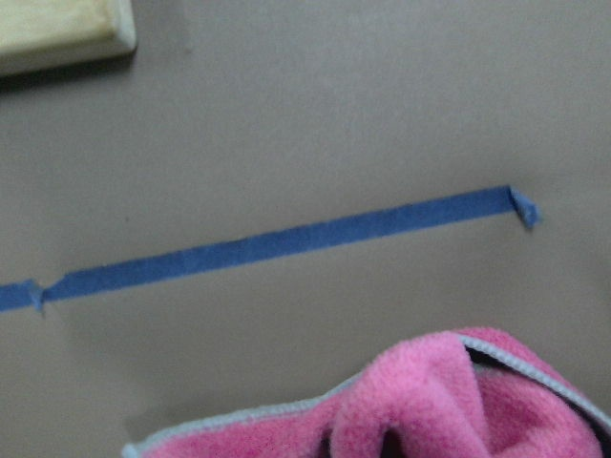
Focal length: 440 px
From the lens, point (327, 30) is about 0.16 meters away.
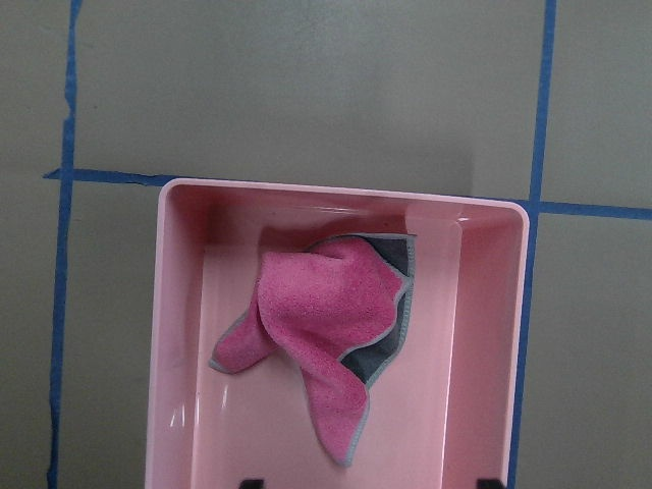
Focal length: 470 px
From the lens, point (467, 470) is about 0.38 meters away.
